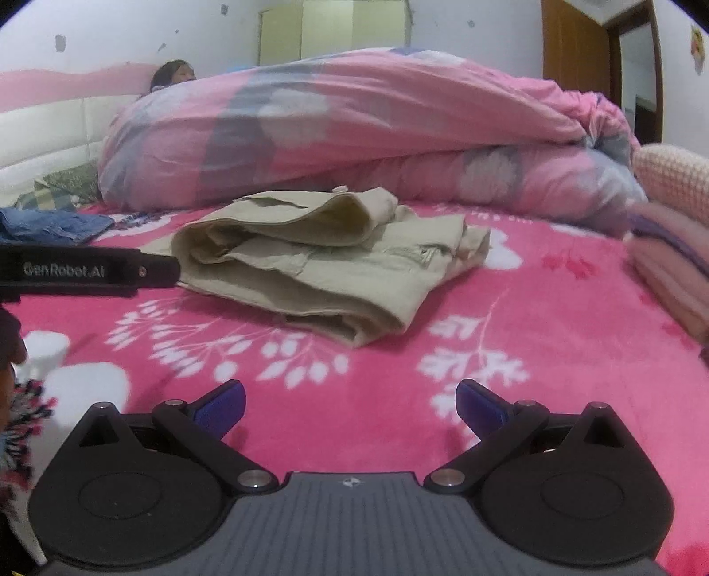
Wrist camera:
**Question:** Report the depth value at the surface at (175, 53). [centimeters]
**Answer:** Estimated at 115.9 cm.

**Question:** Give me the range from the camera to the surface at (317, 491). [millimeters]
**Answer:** Maybe 55 mm.

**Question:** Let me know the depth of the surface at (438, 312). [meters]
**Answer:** Roughly 0.276 m from the viewpoint.

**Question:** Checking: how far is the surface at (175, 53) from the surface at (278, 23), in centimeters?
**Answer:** About 94.8 cm.

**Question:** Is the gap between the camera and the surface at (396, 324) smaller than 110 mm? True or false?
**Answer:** False.

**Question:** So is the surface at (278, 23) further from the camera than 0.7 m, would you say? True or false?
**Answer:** True.

